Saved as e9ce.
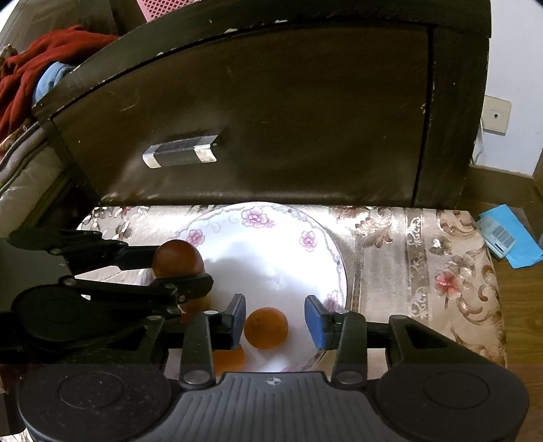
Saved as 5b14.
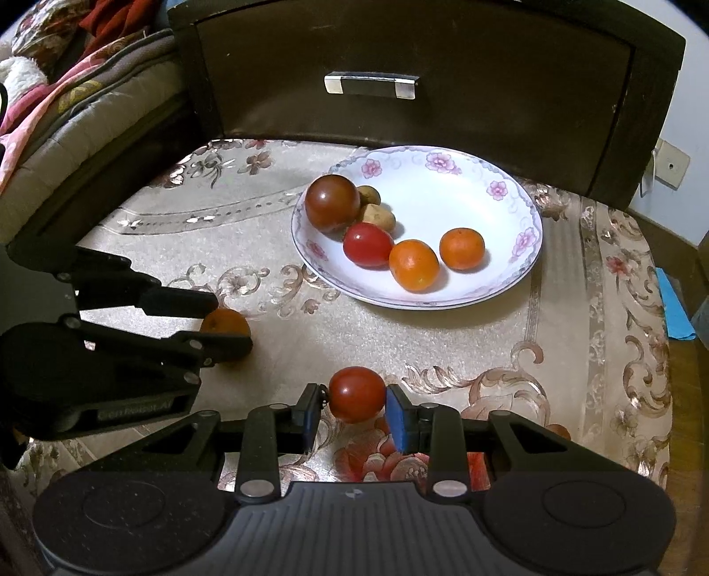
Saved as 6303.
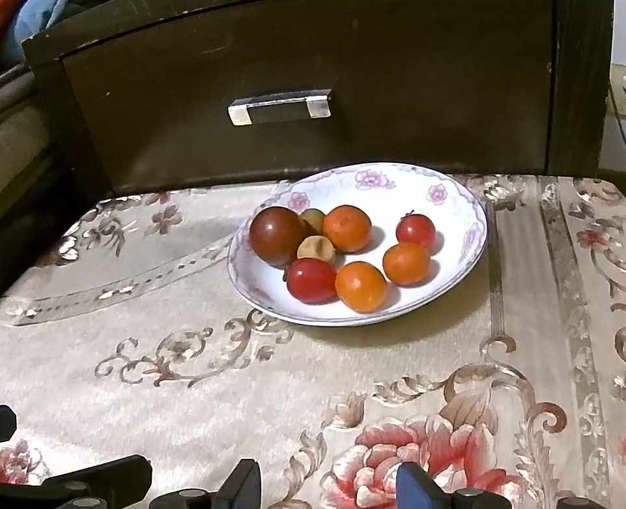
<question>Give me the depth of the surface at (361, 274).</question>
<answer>29 cm</answer>
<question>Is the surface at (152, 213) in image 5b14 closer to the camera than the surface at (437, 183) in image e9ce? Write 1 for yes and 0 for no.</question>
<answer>0</answer>
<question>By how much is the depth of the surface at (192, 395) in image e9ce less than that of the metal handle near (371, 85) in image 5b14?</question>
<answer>20 cm</answer>
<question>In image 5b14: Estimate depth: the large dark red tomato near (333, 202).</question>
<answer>21 cm</answer>
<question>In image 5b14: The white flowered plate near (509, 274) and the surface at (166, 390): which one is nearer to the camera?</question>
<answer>the surface at (166, 390)</answer>
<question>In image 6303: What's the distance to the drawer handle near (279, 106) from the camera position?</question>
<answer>40 cm</answer>
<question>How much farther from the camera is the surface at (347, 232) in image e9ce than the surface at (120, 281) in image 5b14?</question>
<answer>9 cm</answer>
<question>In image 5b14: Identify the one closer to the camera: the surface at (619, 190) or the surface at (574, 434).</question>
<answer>the surface at (574, 434)</answer>
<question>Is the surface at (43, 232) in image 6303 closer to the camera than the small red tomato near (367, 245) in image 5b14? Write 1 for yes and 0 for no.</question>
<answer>0</answer>
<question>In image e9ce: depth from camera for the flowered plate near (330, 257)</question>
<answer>19 cm</answer>
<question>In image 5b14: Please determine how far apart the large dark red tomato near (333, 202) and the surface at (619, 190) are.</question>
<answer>27 cm</answer>
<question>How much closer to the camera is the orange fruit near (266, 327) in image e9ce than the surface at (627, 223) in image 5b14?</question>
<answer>7 cm</answer>
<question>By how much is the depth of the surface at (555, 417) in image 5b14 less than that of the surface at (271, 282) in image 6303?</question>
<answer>18 cm</answer>
